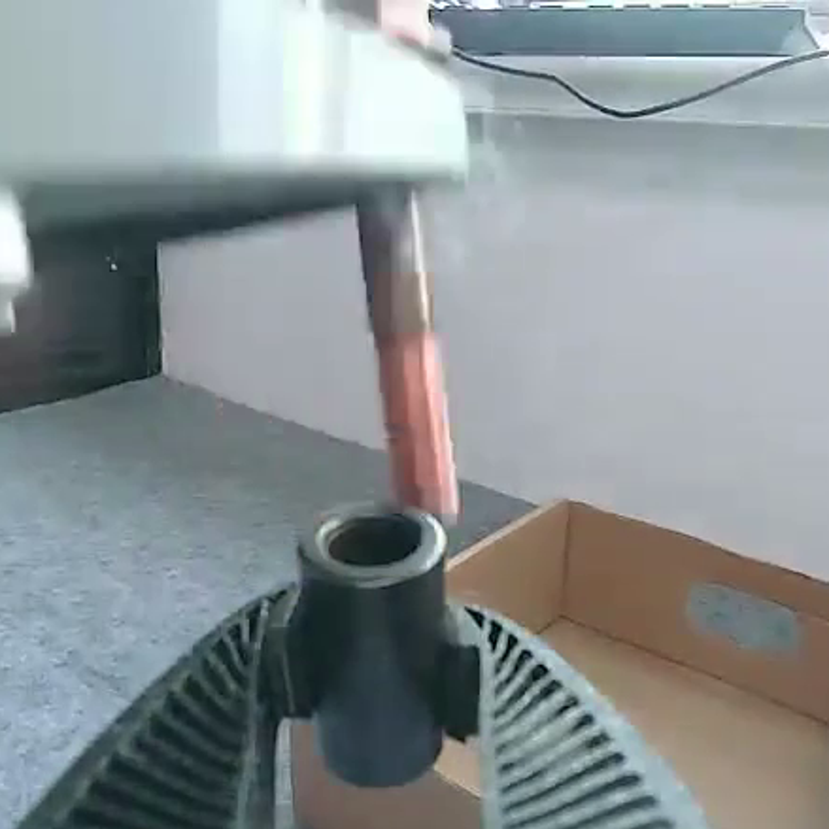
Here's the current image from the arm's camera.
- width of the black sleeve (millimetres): 22
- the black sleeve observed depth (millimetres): 106
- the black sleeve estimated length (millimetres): 39
